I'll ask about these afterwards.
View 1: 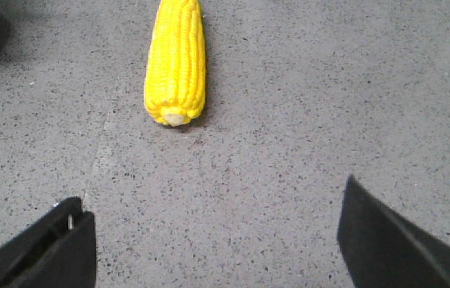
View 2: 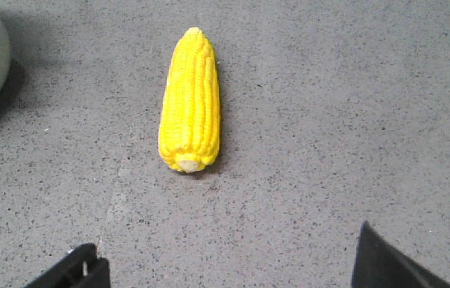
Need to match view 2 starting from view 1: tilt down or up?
Up
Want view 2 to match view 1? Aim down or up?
Down
